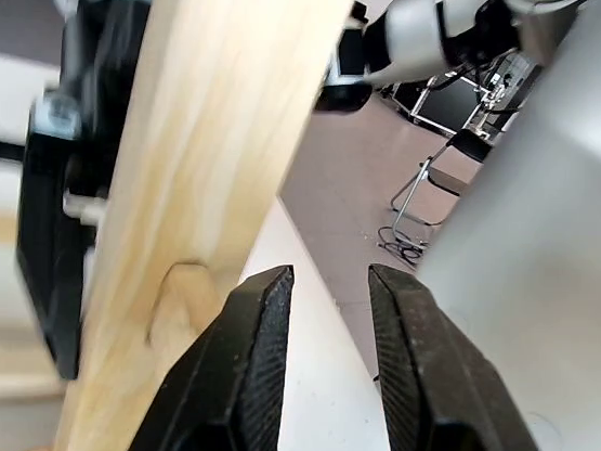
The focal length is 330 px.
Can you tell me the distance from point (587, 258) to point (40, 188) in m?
0.224

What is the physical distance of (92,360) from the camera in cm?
10.7

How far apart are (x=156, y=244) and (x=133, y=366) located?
4.9 centimetres

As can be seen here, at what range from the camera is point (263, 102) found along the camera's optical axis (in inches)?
3.62

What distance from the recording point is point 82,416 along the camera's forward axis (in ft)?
0.380

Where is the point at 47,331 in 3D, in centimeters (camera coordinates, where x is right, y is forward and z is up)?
(-8.5, 11.3, -3.6)

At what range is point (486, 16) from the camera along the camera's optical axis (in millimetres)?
264

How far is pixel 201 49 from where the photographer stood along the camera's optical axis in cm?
8.1

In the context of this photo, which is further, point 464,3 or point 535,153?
point 464,3

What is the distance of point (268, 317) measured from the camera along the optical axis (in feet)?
0.231

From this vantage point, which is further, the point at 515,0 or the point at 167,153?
the point at 515,0

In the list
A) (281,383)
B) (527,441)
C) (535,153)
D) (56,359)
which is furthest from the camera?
(535,153)

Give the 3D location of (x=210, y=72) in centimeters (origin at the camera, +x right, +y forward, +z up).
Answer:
(-2.2, 8.4, 3.7)

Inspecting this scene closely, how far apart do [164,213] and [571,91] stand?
0.196m

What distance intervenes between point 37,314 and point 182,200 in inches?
2.73

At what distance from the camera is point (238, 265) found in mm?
111

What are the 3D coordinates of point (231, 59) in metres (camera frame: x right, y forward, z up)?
(-0.017, 0.085, 0.040)

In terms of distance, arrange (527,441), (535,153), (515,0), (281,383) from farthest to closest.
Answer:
(515,0) > (535,153) > (281,383) > (527,441)

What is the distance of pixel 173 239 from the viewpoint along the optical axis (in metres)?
0.099

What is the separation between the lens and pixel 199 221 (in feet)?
0.327

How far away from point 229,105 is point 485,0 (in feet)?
0.905

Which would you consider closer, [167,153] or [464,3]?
[167,153]
